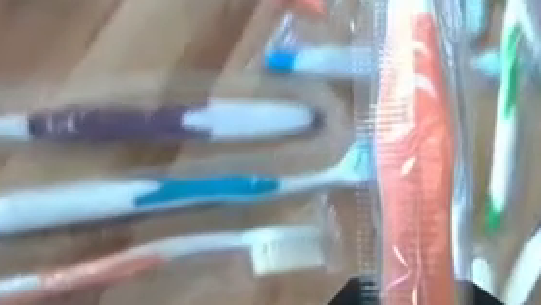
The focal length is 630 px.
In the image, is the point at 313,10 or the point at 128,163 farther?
the point at 313,10

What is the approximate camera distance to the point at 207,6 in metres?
0.263

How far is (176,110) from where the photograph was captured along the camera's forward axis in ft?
0.756

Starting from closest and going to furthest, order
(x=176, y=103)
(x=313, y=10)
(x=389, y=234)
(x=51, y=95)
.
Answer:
1. (x=389, y=234)
2. (x=51, y=95)
3. (x=176, y=103)
4. (x=313, y=10)

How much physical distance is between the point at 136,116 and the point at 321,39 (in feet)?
0.349

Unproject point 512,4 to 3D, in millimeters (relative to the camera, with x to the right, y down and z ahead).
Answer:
(148, -90, 373)

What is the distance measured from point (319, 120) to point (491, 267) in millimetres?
115

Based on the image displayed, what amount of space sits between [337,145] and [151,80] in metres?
0.082

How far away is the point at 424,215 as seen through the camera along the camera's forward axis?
0.285 feet

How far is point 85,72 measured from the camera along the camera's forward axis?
22.3 centimetres

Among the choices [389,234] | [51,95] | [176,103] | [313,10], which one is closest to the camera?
[389,234]

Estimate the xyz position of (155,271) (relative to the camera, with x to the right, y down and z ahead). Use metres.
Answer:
(-0.036, 0.038, 0.205)

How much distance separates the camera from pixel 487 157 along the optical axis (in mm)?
328

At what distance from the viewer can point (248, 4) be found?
276 millimetres

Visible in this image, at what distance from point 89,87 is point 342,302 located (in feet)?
0.501

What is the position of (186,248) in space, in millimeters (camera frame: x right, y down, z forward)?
(-27, 32, 212)

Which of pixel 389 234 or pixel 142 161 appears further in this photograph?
pixel 142 161

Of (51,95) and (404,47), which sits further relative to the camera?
(51,95)

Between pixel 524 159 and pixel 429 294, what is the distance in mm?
291

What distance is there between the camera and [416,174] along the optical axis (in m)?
0.089

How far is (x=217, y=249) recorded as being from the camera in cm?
21.8

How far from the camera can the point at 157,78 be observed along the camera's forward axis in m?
0.238

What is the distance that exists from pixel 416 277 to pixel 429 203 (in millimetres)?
11
